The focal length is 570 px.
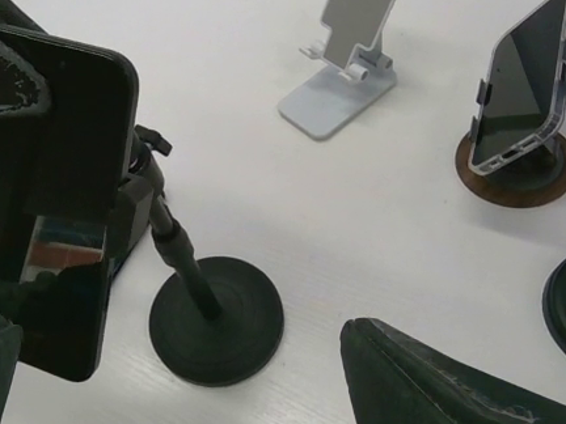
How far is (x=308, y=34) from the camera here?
64.7 cm

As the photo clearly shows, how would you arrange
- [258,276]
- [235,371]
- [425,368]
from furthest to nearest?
[258,276] > [235,371] > [425,368]

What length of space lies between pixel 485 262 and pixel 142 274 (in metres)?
0.29

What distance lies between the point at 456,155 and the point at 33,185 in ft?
1.37

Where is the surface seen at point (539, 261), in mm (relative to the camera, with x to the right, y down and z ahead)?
(199, 40, 483)

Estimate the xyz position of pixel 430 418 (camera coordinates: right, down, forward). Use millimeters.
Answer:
(25, 35, 99)

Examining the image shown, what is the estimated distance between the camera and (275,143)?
1.868 ft

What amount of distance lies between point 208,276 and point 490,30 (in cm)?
38.5

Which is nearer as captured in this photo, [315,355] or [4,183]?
[4,183]

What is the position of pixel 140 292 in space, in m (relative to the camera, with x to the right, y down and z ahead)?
(-0.128, 0.072, 0.492)

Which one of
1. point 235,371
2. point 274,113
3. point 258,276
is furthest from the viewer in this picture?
point 274,113

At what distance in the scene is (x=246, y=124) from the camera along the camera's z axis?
0.59 metres

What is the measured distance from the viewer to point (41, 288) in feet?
0.72

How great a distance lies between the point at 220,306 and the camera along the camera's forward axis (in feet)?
1.52

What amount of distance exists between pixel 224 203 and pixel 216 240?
4.0 centimetres

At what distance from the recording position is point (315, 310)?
1.550 feet

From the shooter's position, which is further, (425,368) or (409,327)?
(409,327)

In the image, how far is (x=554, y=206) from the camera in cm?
50.8

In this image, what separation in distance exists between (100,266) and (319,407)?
0.27 meters

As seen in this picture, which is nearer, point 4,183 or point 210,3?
point 4,183

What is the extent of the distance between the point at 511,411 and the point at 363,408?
0.172 ft

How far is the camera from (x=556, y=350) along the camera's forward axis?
0.44 metres

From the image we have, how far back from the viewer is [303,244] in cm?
50.7
